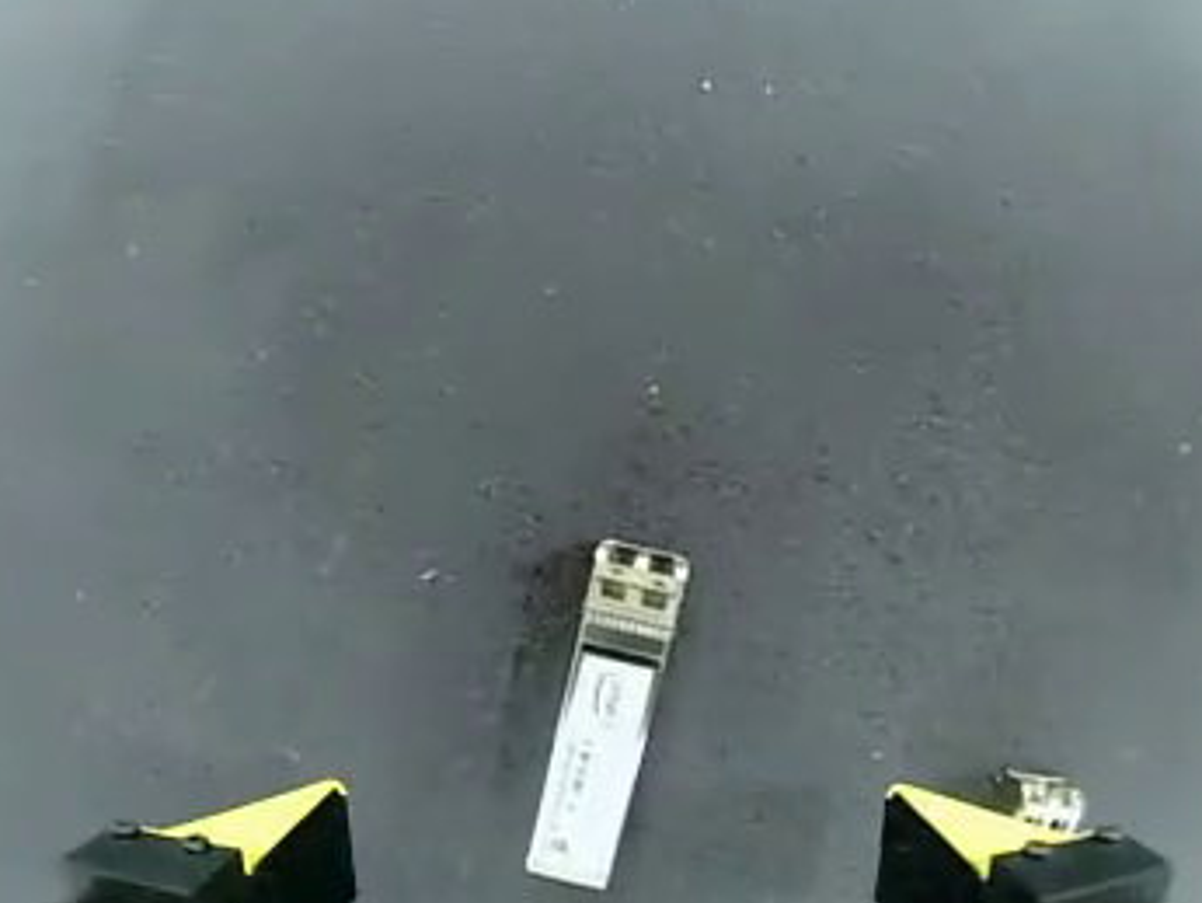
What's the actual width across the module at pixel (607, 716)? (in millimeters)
14

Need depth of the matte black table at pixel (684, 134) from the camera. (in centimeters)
11.9

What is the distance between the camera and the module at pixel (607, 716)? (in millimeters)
113

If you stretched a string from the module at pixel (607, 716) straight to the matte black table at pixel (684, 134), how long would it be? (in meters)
0.102

